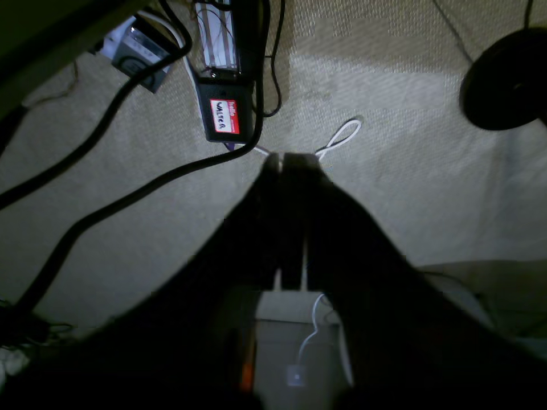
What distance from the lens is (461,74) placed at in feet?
1.930

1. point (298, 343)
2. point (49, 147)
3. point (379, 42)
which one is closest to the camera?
point (379, 42)

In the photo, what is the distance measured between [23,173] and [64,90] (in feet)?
1.026

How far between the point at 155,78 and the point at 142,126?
0.433 ft

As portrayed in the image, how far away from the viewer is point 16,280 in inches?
49.04

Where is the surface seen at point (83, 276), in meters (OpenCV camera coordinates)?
(-0.695, 0.263, 1.204)

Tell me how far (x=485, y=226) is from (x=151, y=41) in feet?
3.267

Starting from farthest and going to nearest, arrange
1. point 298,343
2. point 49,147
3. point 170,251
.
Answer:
point 298,343 → point 170,251 → point 49,147

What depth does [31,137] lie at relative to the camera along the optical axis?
762 mm

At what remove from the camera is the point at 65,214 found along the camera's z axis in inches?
37.92

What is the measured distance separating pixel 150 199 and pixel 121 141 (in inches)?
7.50

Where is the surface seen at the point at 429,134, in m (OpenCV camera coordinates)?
(0.359, -0.162, 0.691)

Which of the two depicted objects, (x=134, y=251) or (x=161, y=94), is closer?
(x=161, y=94)

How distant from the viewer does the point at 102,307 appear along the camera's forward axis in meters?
1.388

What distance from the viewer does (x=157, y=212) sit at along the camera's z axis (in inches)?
36.82

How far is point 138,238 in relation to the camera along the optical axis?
102.6cm

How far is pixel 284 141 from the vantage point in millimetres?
726

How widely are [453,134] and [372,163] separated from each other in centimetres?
19.3

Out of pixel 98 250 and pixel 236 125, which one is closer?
pixel 236 125

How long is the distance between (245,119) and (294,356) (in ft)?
4.047

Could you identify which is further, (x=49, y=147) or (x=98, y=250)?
(x=98, y=250)

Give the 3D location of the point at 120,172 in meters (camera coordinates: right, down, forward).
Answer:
(-0.388, -0.084, 0.830)

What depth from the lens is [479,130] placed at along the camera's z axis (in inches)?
26.62
